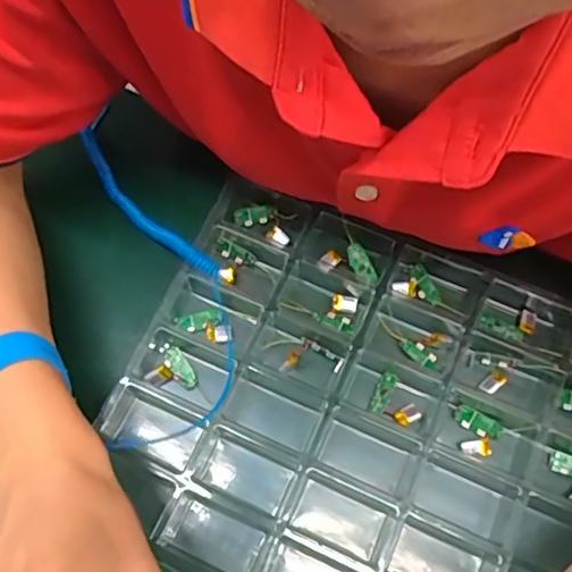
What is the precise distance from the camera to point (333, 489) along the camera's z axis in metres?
0.371

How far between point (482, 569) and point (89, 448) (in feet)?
0.737

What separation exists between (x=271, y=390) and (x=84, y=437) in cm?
14.0

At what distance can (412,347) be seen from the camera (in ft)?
1.304

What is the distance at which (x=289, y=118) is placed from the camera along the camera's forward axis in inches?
10.34

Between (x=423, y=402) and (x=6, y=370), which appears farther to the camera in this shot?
(x=423, y=402)

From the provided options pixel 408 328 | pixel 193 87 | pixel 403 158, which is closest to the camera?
pixel 403 158

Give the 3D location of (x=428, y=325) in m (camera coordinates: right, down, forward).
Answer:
(0.087, 0.024, 0.394)

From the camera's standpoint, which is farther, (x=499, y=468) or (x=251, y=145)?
(x=499, y=468)

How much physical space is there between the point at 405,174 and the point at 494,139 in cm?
3.9

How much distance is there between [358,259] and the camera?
410mm

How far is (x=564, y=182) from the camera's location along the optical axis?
0.285 m

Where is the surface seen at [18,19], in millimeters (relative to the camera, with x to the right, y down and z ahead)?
(-122, -122, 295)

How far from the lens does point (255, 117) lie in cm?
31.3

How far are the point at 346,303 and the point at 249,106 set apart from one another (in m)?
0.148

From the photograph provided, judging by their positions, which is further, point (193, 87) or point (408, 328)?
point (408, 328)

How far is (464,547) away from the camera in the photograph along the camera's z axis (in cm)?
35.8

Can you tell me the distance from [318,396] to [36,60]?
237 mm

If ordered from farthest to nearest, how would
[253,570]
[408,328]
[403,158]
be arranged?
[408,328] > [253,570] > [403,158]

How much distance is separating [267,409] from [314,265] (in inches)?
3.83

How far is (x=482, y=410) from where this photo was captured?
381mm

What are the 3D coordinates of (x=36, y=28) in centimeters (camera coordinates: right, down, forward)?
(-11.7, -12.0, 30.2)

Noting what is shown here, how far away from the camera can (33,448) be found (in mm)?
264
